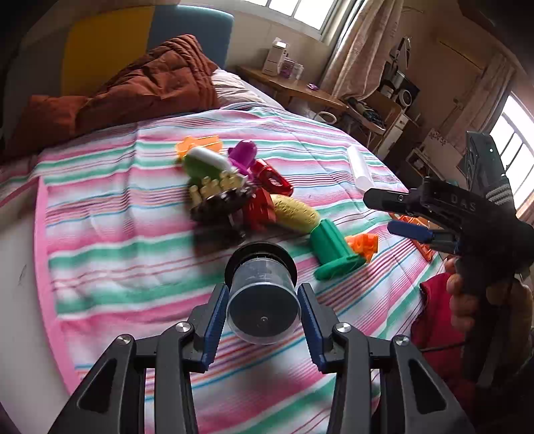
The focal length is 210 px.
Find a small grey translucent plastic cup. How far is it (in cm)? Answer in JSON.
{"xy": [262, 297], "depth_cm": 9.9}
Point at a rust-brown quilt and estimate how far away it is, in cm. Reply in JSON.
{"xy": [134, 87], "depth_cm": 25.5}
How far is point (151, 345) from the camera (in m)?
0.067
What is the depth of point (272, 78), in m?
0.825
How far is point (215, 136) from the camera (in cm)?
28.3
